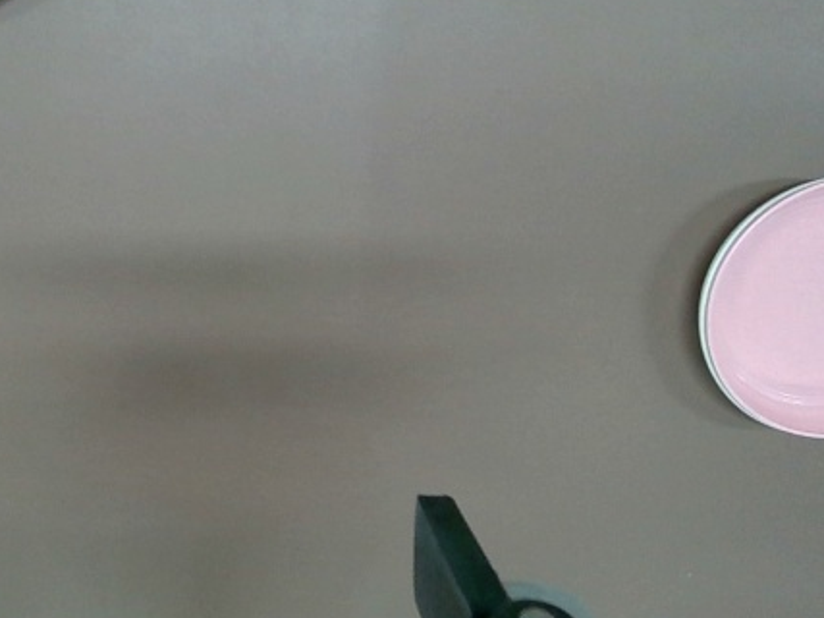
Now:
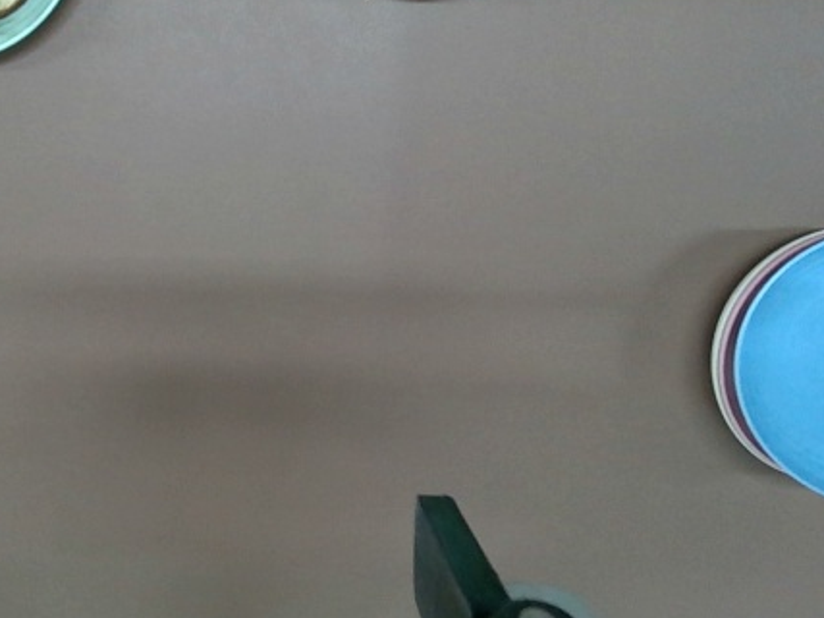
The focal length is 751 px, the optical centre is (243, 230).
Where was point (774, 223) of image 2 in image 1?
[768, 174]
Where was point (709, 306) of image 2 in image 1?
[698, 262]
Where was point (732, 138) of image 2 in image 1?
[723, 86]
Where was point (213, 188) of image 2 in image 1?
[190, 144]
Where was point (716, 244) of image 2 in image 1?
[706, 196]
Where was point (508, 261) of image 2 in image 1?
[492, 216]
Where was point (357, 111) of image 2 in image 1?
[337, 62]
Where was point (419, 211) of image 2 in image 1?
[401, 165]
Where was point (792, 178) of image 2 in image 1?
[784, 128]
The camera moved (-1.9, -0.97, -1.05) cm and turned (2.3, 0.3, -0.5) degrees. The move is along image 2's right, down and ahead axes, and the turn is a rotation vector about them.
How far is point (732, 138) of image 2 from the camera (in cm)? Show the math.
In image 1: (723, 86)
Lens distortion: small
Without the rotation = (723, 86) rotated by (-2.3, -0.3, 0.5) degrees = (715, 122)
Disparity in x = 715 − 732 = -17 px
Pixels from centre = 715 − 243 = 472 px
Depth = (focal length × move right − pixels from centre × move ahead) ÷ disparity = (751 × (-1.9) − 472 × (-1.05)) ÷ (-17) = (-1426.9 − (-495.6)) ÷ (-17) = -931.3 ÷ (-17) = 54.8 cm
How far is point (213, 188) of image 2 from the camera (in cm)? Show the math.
In image 1: (190, 144)
Lens distortion: small
Without the rotation = (190, 144) rotated by (-2.3, -0.3, 0.5) degrees = (187, 174)
Disparity in x = 187 − 213 = -26 px
Pixels from centre = 187 − 243 = -56 px
Depth = (focal length × move right − pixels from centre × move ahead) ÷ disparity = (751 × (-1.9) − (-56) × (-1.05)) ÷ (-26) = (-1426.9 − 58.8) ÷ (-26) = -1485.7 ÷ (-26) = 57.1 cm
